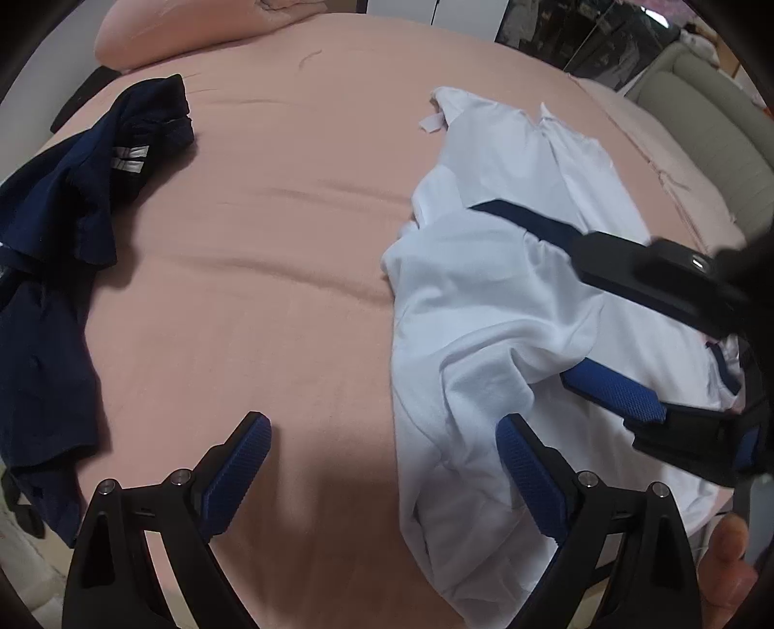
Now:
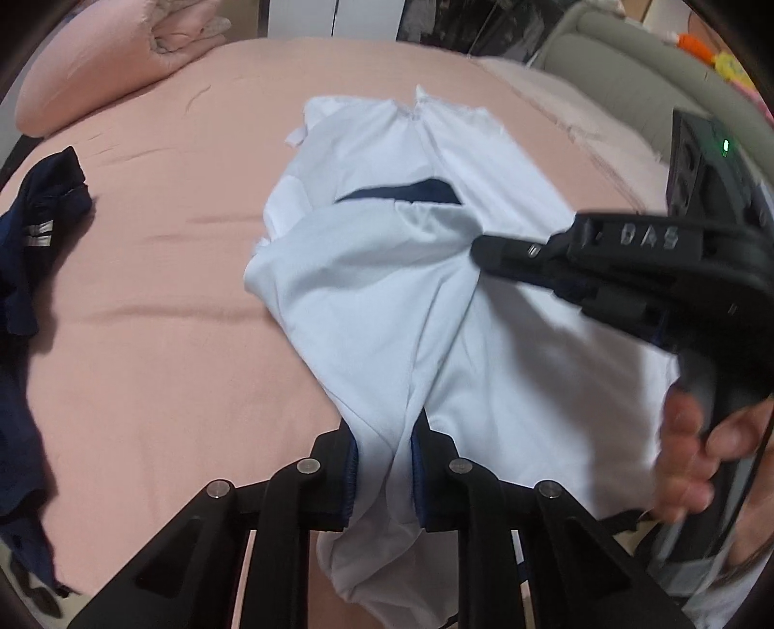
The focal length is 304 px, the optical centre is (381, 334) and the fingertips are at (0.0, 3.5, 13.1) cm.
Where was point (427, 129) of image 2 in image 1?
[552, 149]
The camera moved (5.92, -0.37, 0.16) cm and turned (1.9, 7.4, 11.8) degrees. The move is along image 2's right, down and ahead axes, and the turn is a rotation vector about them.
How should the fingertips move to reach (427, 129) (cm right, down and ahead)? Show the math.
In image 1: (552, 149)
Lens distortion: too large to triangulate
Depth by eye ≈ 24.2 cm
Right of the camera ≈ 4.4 cm
Down from the camera ≈ -19.8 cm
From the fingertips = (right, down, depth) − fingertips = (4.4, -19.8, 24.2) − (0.0, 3.5, 13.1) = (4.4, -23.3, 11.1) cm
Between the fingers? no
